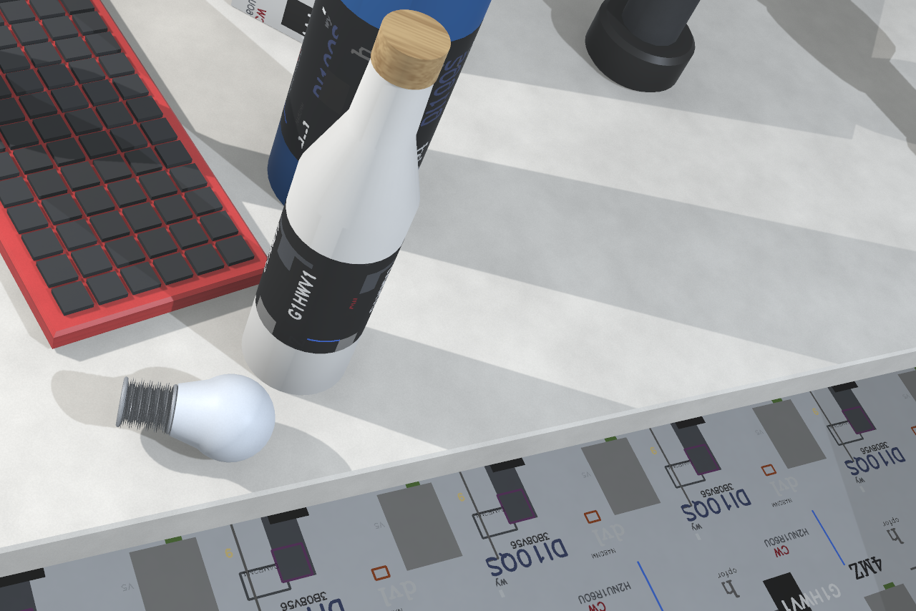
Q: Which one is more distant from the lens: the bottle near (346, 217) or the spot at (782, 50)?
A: spot at (782, 50)
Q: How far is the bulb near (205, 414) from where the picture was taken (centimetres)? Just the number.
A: 59.3
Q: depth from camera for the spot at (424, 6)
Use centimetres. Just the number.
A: 60.8
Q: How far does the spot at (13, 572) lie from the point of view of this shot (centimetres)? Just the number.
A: 58.1
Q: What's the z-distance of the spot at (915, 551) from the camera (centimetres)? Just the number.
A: 192.5
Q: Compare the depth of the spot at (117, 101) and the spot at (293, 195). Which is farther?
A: spot at (117, 101)
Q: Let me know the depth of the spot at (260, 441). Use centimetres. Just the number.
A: 60.3
